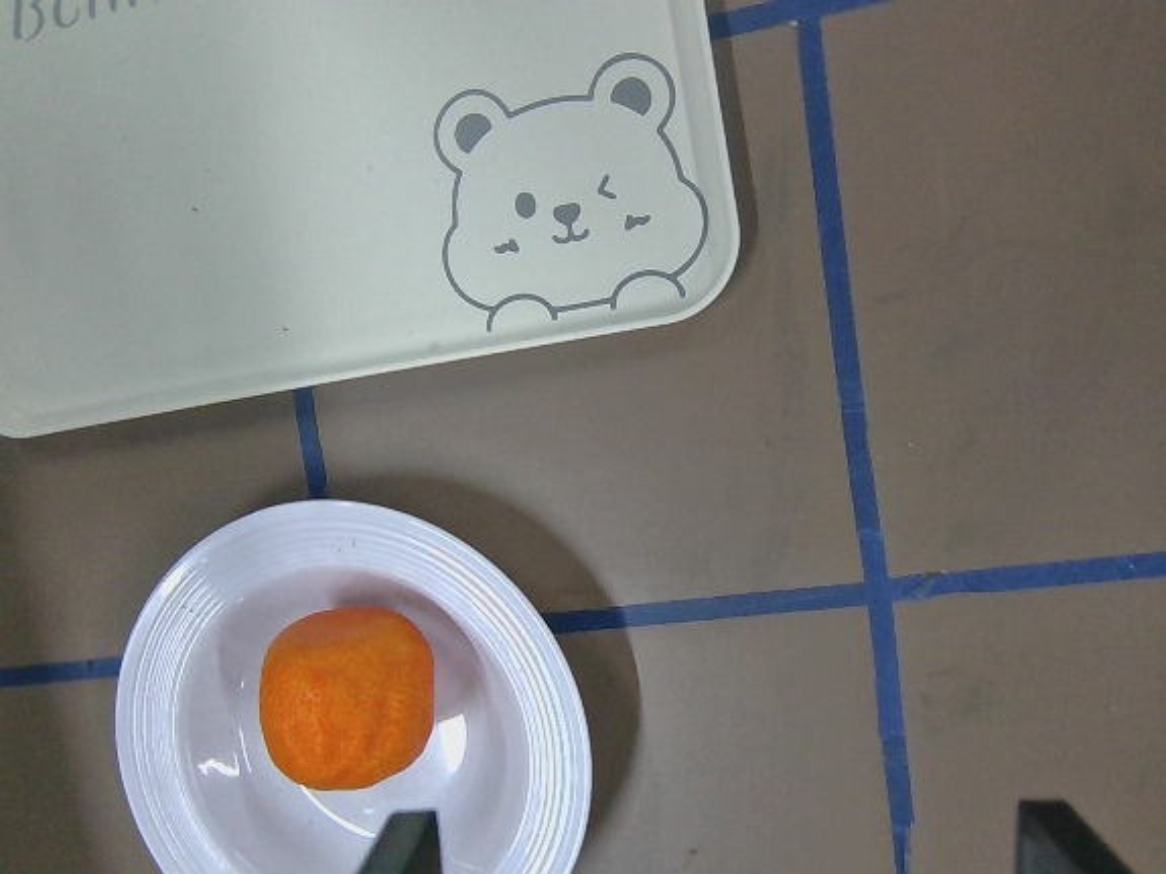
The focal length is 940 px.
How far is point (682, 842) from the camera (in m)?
0.429
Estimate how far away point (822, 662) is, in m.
0.407
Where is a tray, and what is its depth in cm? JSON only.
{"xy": [286, 193], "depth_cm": 42.0}
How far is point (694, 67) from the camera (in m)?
0.383
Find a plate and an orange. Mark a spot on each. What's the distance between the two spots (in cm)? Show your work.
Plate: pixel (258, 850), depth ≈ 44.3 cm
Orange: pixel (349, 670), depth ≈ 37.7 cm
Offset in the image plane ≈ 11.7 cm
Depth offset = 44.3 - 37.7 = 6.6 cm
Distance = √(offset in the image plane² + depth offset²) = √(11.7² + 6.6²) = 13.4 cm
